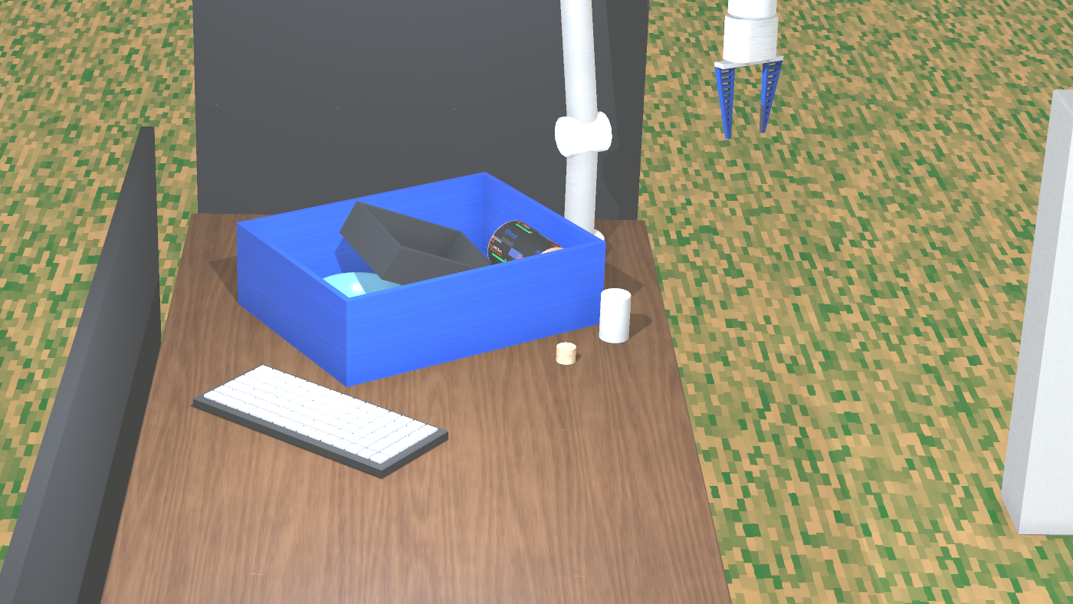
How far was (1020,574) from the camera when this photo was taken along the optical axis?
4112mm

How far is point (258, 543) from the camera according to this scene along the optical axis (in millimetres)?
2672

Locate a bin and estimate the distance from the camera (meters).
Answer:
[398, 230], 3.273 meters

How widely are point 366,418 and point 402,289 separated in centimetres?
19.6

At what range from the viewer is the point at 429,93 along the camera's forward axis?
12.206 ft

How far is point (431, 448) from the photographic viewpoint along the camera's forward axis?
113.85 inches

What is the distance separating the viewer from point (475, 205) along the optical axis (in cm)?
342.6

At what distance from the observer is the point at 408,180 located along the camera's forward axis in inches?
148.74

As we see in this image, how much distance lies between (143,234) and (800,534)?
1410 millimetres

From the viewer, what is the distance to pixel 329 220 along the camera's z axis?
129.59 inches

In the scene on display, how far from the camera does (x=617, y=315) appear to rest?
317.4cm

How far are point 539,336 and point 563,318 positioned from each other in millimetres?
42

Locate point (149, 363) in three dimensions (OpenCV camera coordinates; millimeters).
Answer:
(-568, 91, 3495)

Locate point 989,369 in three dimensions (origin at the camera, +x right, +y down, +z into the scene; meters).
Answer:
(0.925, 0.137, 4.867)

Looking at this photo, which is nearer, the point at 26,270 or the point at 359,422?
the point at 359,422

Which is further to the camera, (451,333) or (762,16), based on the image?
(451,333)

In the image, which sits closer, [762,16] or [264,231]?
[762,16]

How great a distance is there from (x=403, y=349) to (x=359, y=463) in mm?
275
